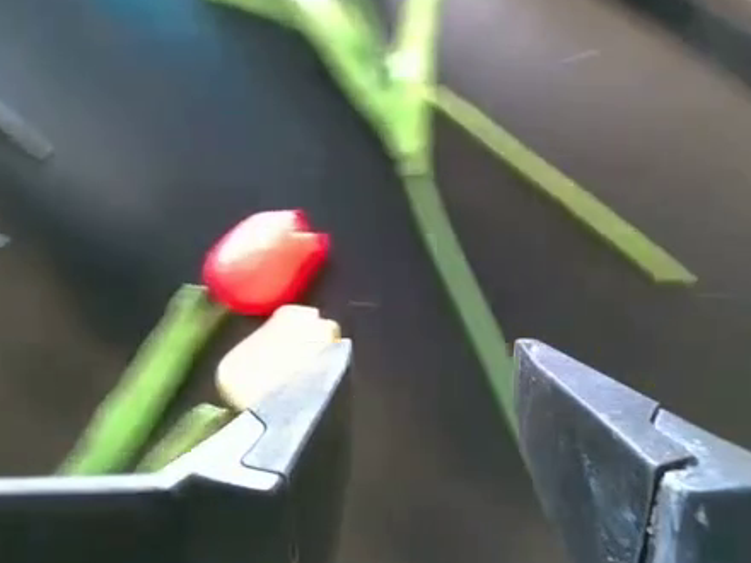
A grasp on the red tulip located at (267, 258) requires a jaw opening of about 5 cm.
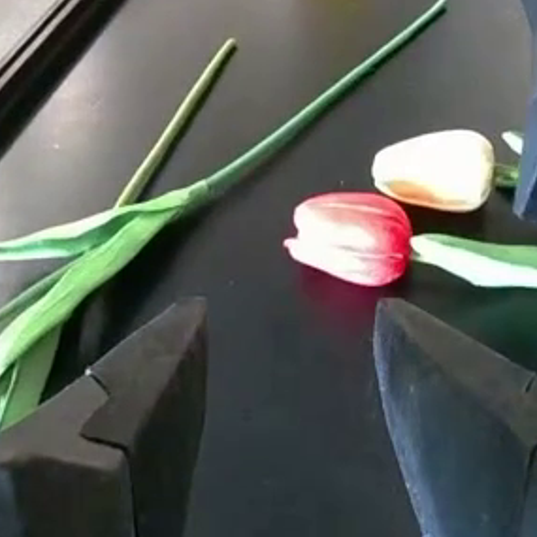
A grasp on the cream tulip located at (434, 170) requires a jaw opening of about 3 cm.
